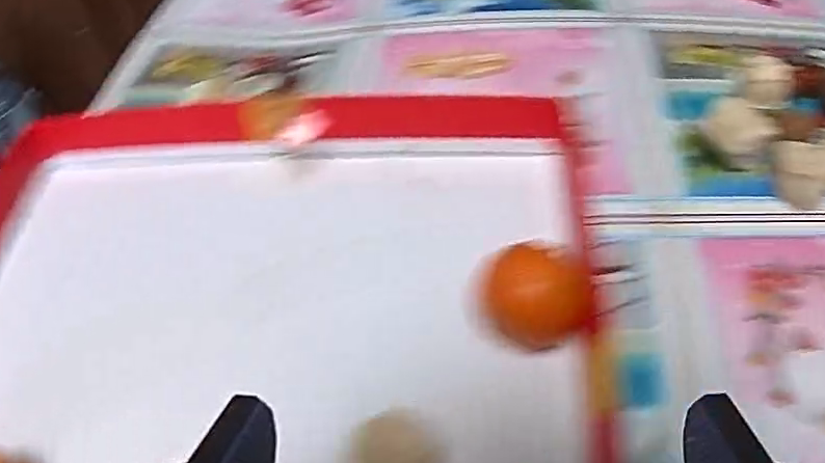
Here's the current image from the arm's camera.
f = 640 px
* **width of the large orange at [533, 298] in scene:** 37 mm.
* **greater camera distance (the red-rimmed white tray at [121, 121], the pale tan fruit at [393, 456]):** The red-rimmed white tray.
